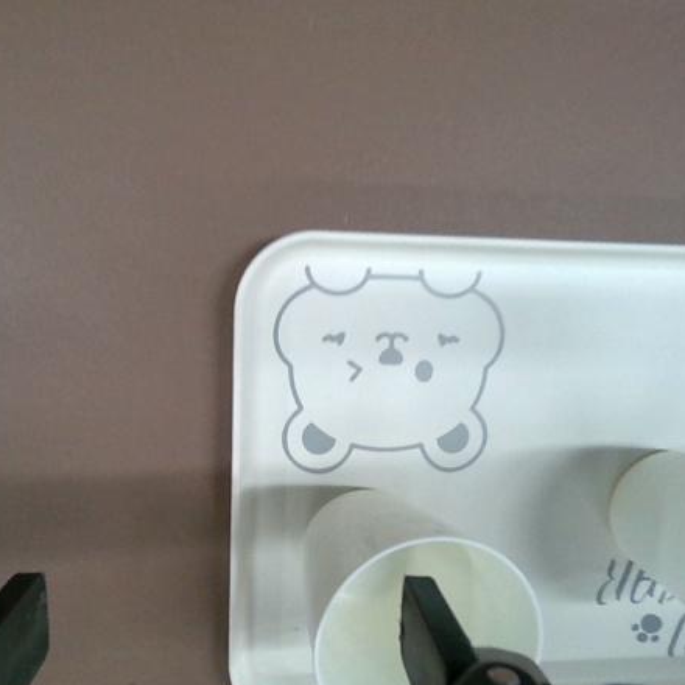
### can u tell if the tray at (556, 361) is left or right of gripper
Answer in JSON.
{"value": "right"}

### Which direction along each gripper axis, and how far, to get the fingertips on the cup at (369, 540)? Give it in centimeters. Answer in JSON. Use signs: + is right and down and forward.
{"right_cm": 4.6, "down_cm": -0.5, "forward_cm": 3.7}

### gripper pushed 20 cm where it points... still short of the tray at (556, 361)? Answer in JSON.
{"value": false}

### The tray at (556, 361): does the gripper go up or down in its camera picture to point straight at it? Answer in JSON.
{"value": "up"}

